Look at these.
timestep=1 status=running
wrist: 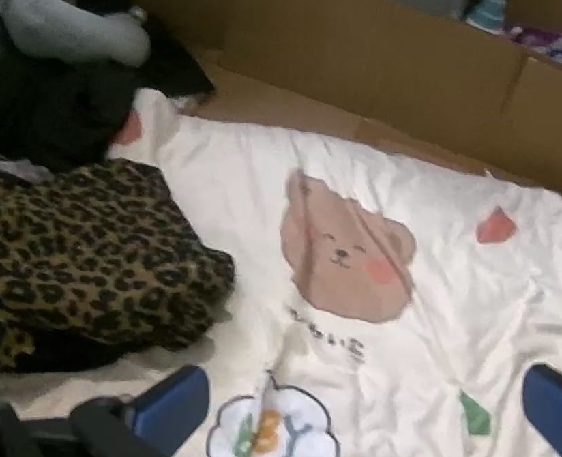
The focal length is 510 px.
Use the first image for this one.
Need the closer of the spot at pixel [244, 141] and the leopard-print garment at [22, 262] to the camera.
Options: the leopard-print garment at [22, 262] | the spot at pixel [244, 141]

the leopard-print garment at [22, 262]

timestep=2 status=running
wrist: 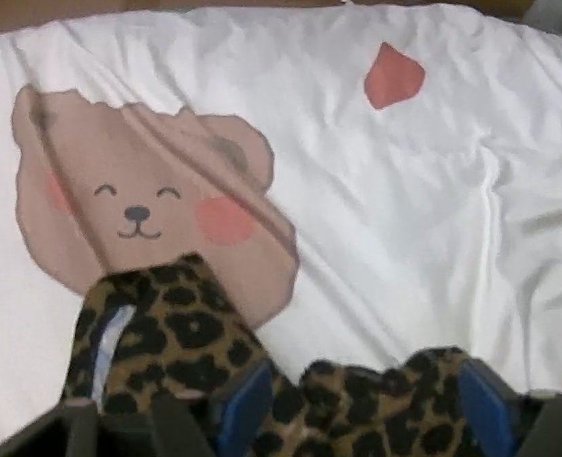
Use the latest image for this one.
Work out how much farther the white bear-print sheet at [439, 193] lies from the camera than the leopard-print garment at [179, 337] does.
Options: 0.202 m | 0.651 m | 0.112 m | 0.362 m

0.112 m

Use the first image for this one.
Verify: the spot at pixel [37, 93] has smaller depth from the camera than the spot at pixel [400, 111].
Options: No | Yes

Yes

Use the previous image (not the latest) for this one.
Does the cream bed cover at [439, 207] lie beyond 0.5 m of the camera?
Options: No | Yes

Yes

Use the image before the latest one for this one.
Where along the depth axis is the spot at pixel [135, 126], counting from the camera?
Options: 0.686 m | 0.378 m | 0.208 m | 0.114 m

0.686 m

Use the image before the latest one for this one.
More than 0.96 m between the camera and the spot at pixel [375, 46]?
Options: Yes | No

No

